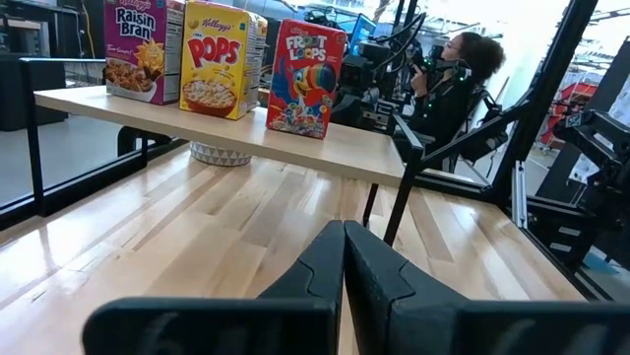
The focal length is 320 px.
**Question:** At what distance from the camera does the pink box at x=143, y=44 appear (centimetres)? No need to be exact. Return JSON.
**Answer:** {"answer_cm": 37}

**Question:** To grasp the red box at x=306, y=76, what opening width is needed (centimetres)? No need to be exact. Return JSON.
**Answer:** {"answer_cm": 8}

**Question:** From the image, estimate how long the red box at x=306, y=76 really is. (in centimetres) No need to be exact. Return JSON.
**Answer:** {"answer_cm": 12}

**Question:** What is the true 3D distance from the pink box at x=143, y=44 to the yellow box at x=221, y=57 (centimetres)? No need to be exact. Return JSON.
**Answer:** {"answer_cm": 9}

